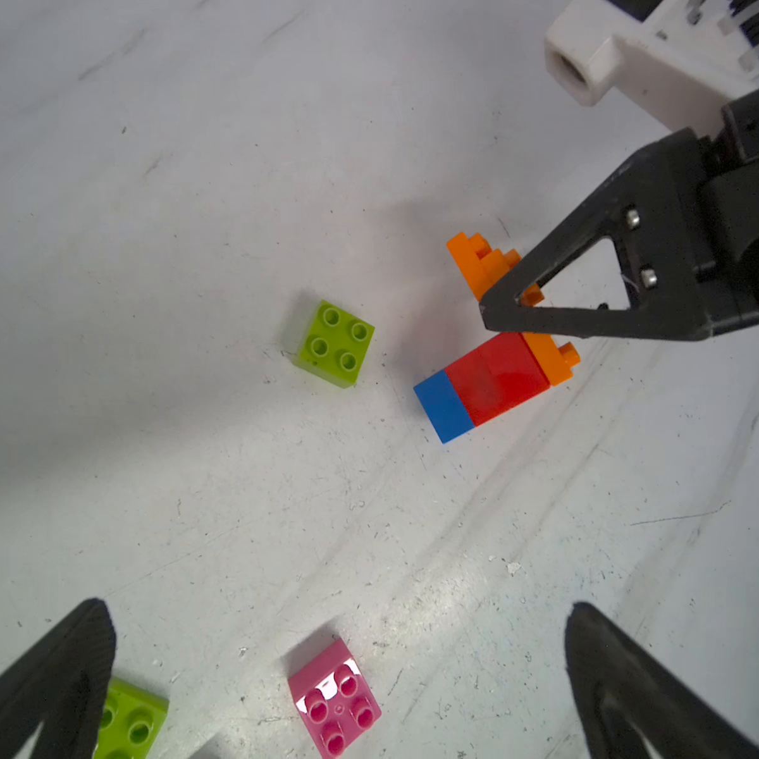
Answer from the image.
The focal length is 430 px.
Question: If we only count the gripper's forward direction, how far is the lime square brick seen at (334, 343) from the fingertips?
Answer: That'd be 13.5 cm.

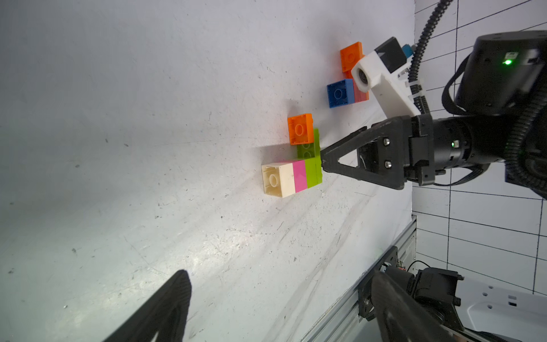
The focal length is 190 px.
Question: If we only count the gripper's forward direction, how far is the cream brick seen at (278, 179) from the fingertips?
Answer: That'd be 10.8 cm.

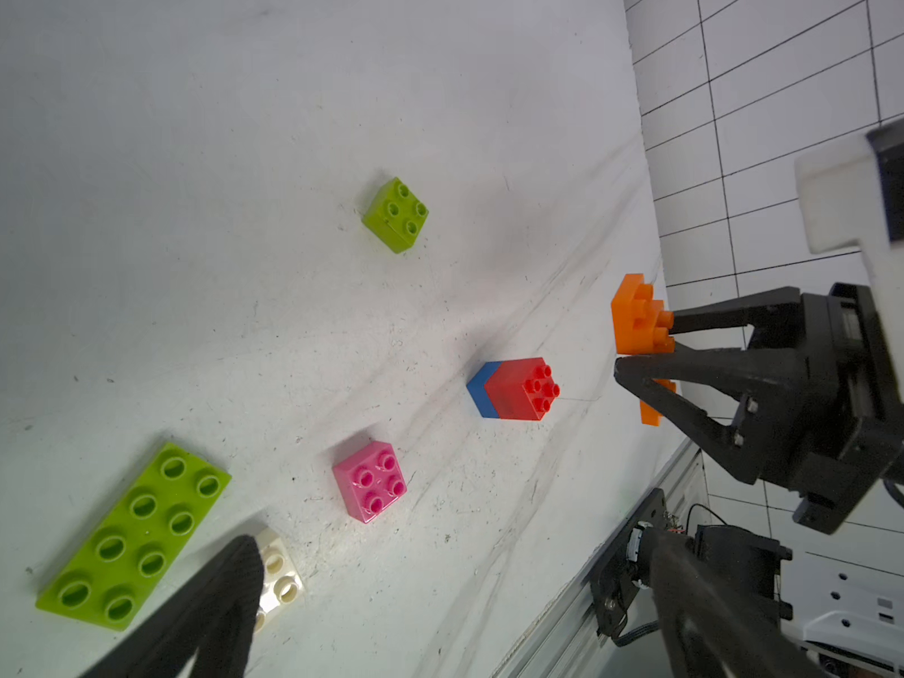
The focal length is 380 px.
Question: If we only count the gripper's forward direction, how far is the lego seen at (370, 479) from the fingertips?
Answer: That'd be 10.0 cm.

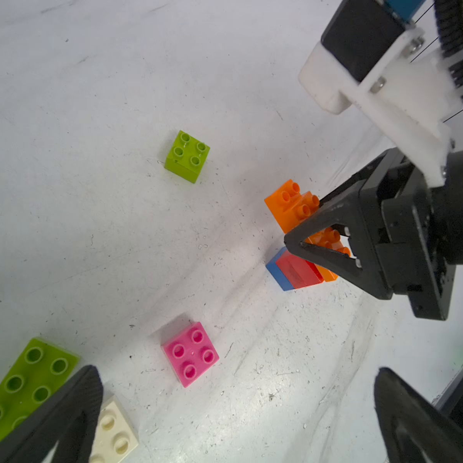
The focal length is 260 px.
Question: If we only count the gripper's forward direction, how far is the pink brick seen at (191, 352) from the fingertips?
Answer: That'd be 7.1 cm.

